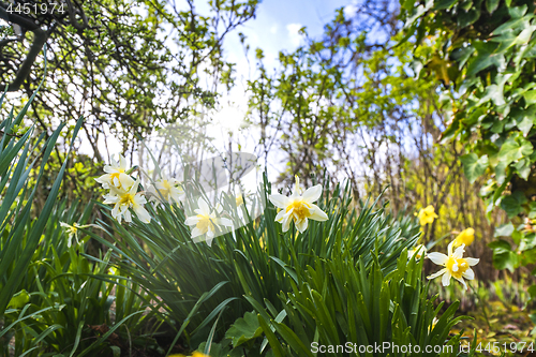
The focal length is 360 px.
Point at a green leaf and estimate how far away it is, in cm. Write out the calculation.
Position in the image: (244, 329)
Endpoints: (231, 339), (257, 320)
Span in the image = sqrt((257 - 231)**2 + (339 - 320)**2) = 32 px
True span ~ 4.7 cm
Distance from the camera = focal length * true span / span in the image = 360 * 4.7 / 32 = 52.9 cm
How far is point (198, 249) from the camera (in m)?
0.617
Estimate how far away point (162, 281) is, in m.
0.635
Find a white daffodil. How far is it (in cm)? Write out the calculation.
Position in the image: (298, 207)
Endpoints: (276, 216), (319, 196)
Span in the image = sqrt((319 - 276)**2 + (216 - 196)**2) = 47 px
True span ~ 7.2 cm
Distance from the camera = focal length * true span / span in the image = 360 * 7.2 / 47 = 55.1 cm
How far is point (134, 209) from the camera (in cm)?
56.0
